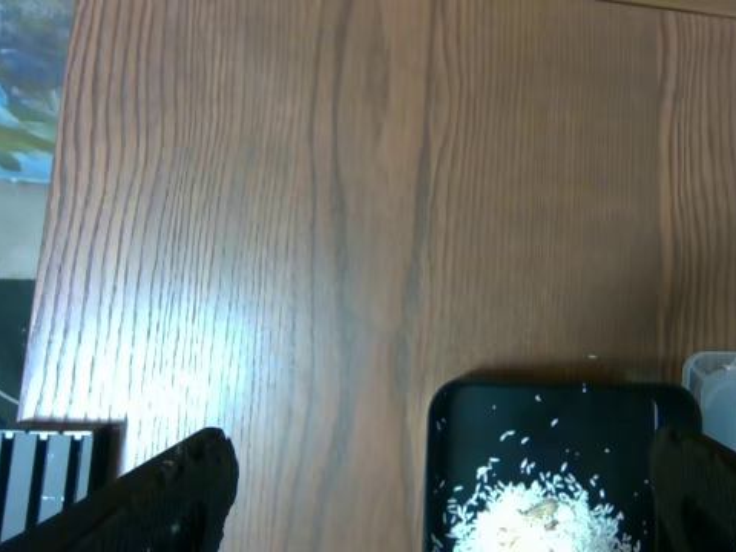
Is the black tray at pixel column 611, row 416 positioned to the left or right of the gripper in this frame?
It's right for the black tray at pixel column 611, row 416.
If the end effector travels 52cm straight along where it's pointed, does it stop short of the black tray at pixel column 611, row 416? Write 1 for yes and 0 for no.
0
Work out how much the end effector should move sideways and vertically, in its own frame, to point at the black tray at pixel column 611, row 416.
Shift 12.8cm right and 18.3cm down.
